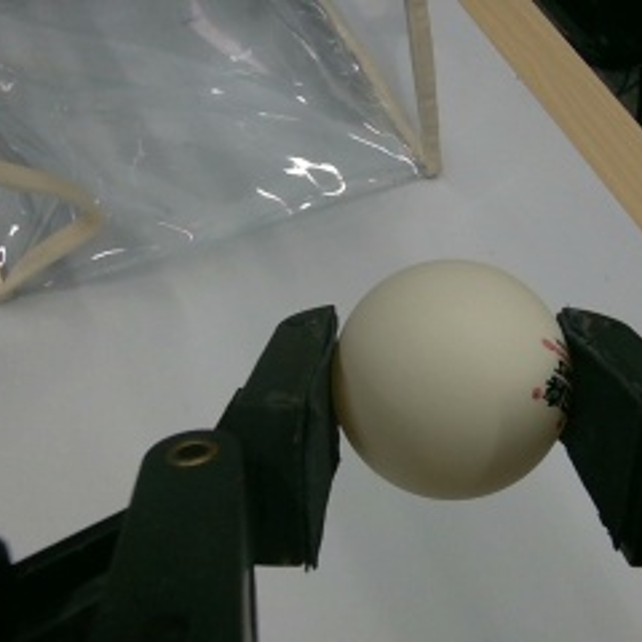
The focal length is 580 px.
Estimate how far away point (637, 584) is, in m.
0.27
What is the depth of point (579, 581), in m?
0.27
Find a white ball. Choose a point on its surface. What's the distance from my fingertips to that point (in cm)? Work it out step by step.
Where the fingertips would meet: at (446, 354), depth ≈ 11.2 cm
White ball: at (450, 359), depth ≈ 8.3 cm
Ahead = object depth − fingertip depth = 8.3 − 11.2 = -2.9 cm
Right of the fingertips ≈ -0.2 cm
Down from the fingertips ≈ -0.1 cm
Total distance = √(ahead² + right² + down²) = √((-2.9)² + (-0.2)² + (-0.1)²) = 2.9 cm
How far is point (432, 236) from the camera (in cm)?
33.8
